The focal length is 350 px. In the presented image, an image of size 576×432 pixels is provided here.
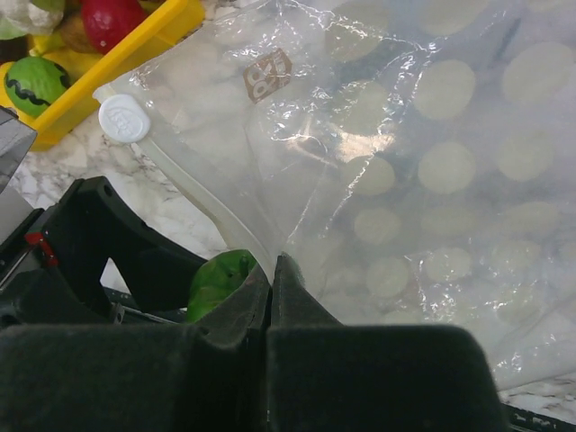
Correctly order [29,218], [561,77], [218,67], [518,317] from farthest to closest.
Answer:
[218,67] → [518,317] → [561,77] → [29,218]

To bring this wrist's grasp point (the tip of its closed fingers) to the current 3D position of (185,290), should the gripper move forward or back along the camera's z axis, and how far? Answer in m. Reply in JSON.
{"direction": "forward", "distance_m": 0.090}

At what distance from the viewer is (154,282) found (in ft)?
0.764

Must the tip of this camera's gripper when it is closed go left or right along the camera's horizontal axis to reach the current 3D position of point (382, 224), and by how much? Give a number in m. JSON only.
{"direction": "right", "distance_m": 0.099}

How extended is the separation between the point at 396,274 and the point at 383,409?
13.49 inches

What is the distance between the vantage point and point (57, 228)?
0.177 metres

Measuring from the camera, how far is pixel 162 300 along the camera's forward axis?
0.241 metres

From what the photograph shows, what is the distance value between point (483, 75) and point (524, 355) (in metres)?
0.255

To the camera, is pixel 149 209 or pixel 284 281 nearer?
pixel 284 281

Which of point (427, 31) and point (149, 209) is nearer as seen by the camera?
point (427, 31)

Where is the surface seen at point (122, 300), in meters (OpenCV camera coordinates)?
(-0.242, 0.119, 0.507)

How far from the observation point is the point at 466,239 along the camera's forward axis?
13.13 inches

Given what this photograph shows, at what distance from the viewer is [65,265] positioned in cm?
17.7

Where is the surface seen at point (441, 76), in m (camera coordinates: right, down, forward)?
(0.138, -0.129, 0.320)

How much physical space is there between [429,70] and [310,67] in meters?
0.115

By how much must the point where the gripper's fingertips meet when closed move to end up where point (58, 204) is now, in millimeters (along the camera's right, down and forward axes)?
(-118, -27, 37)

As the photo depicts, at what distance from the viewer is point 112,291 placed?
51.4cm

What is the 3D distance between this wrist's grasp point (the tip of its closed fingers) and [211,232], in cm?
30.6

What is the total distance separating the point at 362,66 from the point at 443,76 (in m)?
0.076

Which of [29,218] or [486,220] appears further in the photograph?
[486,220]

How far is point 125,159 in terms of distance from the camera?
19.07 inches

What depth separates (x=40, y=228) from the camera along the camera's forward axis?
168mm

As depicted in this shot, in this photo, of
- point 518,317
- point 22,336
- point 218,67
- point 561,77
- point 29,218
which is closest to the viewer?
point 22,336

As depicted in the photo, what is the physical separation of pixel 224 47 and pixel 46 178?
38.1 cm

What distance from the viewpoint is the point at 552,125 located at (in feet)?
0.977

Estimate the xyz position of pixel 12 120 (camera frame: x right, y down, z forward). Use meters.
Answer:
(-0.112, -0.040, 0.141)

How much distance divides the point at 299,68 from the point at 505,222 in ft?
0.818
